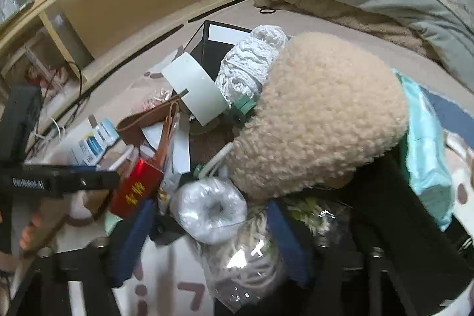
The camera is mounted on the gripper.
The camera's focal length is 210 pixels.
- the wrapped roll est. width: 4.1cm
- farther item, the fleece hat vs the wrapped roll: the wrapped roll
